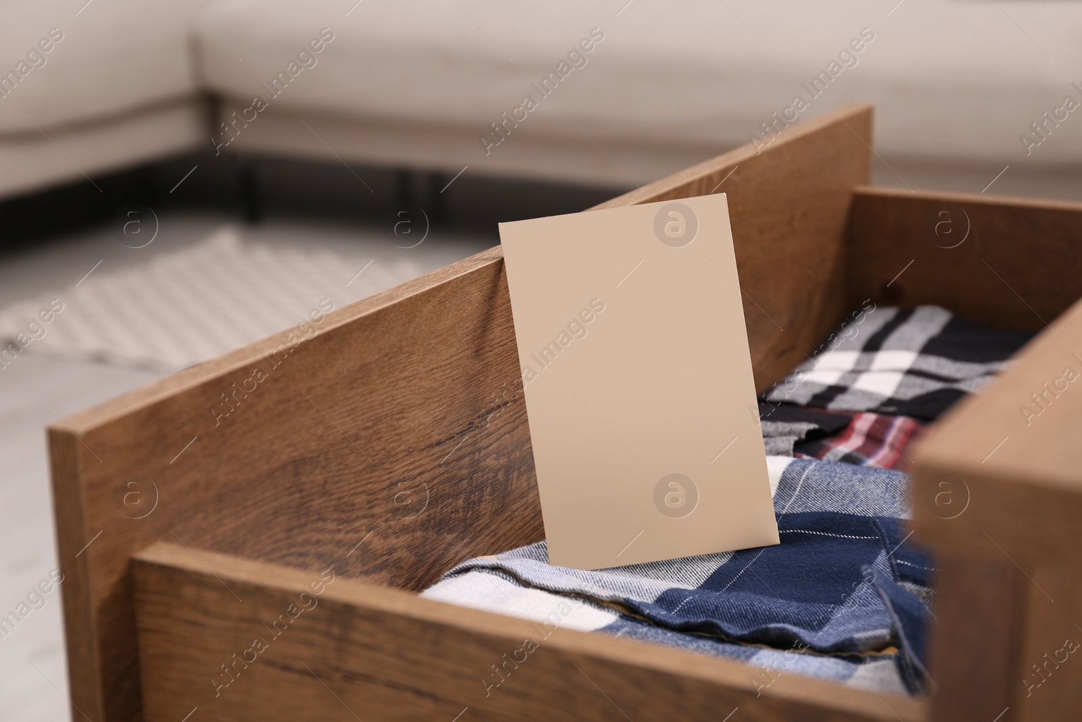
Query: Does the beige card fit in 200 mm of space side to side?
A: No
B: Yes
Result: B
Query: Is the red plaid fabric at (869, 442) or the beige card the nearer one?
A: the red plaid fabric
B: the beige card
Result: B
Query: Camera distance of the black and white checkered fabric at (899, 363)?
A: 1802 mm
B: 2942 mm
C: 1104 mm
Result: C
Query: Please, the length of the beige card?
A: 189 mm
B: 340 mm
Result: A
